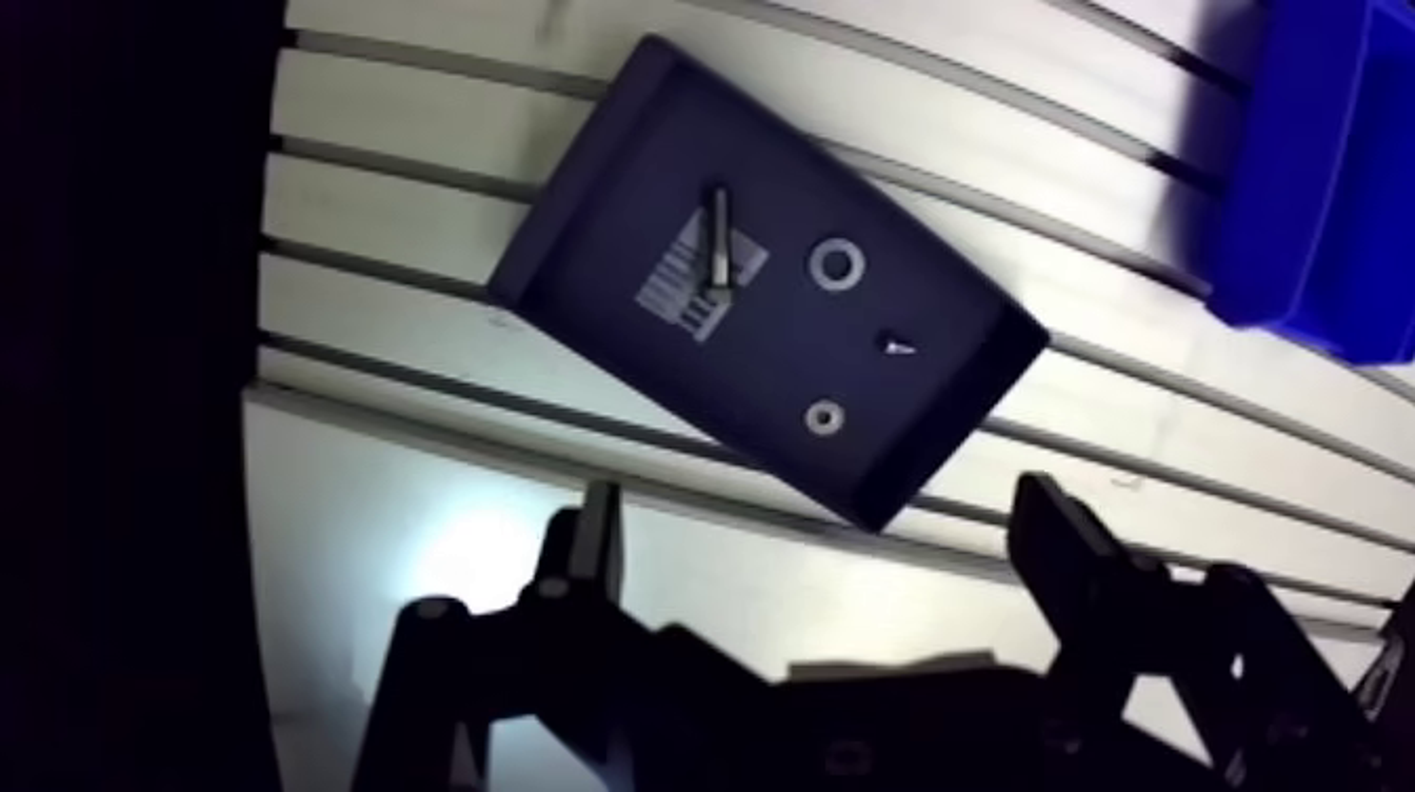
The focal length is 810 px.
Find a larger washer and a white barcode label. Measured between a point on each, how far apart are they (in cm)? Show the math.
Larger washer: pixel (836, 264), depth ≈ 33.7 cm
White barcode label: pixel (676, 306), depth ≈ 34.8 cm
Difference across the image ≈ 7.0 cm
Depth difference = 34.8 - 33.7 = 1.1 cm
Straight-line distance = sqrt(difference across the image^2 + depth difference^2) = sqrt(7.0^2 + 1.1^2) = 7.1 cm
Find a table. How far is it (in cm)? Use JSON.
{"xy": [401, 209], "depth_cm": 34.0}
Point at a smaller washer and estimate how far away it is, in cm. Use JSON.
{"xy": [826, 418], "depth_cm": 36.8}
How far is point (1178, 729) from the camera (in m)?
0.459
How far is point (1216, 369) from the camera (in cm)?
35.3
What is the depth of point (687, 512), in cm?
39.0
